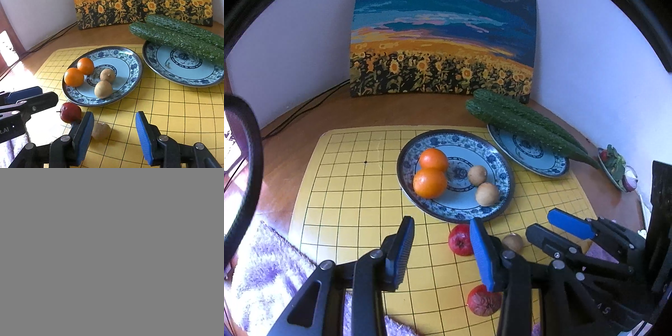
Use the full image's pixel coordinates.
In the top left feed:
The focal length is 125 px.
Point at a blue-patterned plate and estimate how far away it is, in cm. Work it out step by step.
Position in the image: (131, 64)
Opposite edges: (64, 92), (140, 60)
Size in the image = √((140 - 64)² + (92 - 60)²) = 82 px
Real size ≈ 14.4 cm
Depth = focal length × real size / size in the image = 125 × 14.4 / 82 = 22.0 cm
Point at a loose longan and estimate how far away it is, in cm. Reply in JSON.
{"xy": [102, 131], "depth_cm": 13.8}
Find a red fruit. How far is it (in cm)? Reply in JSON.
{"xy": [70, 112], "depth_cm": 15.6}
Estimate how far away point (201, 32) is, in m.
0.181
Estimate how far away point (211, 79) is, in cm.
15.8
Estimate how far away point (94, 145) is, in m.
0.145
